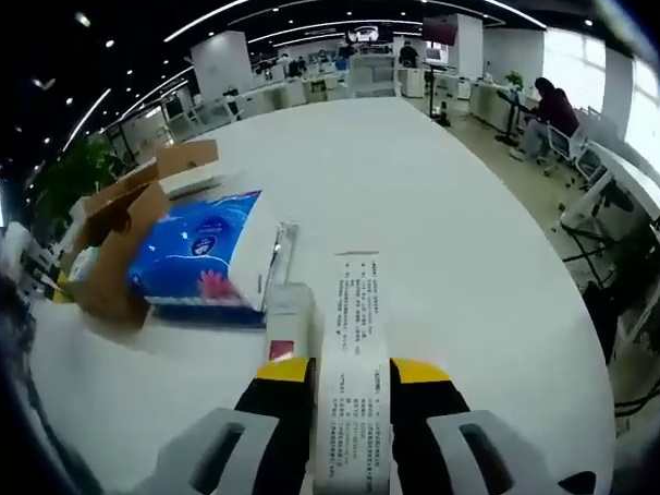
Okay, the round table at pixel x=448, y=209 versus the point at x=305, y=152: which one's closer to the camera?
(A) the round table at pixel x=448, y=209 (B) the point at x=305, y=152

(A)

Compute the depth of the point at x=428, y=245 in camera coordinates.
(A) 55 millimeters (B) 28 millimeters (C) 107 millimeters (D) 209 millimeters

(D)

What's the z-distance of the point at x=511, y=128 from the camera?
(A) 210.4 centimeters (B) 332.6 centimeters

(A)

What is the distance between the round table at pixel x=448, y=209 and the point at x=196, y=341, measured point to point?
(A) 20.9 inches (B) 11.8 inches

(B)

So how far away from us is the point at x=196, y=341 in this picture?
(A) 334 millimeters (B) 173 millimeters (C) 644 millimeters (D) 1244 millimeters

(B)

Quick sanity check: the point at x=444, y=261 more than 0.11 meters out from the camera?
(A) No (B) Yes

(B)

